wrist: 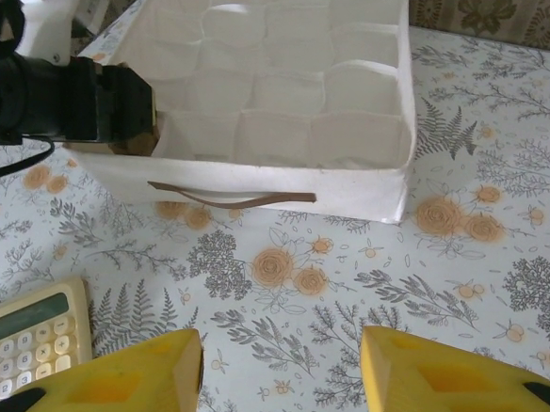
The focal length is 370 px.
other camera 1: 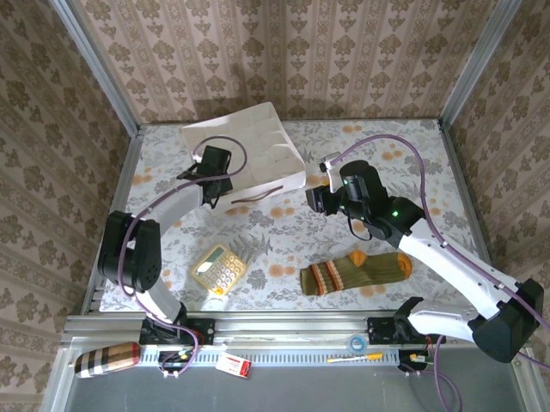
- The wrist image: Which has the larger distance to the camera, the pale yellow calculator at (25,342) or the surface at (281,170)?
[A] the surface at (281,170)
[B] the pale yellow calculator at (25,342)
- [B]
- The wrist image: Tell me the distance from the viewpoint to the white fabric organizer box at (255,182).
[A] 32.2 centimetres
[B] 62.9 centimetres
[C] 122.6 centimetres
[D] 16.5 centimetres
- [A]
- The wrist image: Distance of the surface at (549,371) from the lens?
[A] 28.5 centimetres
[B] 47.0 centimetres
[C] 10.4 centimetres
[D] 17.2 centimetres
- [A]
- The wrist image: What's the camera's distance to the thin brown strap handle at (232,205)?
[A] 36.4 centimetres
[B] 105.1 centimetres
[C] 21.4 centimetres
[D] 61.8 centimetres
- [A]
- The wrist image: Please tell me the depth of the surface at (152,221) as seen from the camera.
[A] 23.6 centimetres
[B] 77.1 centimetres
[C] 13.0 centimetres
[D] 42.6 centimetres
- [D]
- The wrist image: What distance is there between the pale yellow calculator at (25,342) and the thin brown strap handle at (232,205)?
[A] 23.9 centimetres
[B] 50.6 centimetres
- [A]
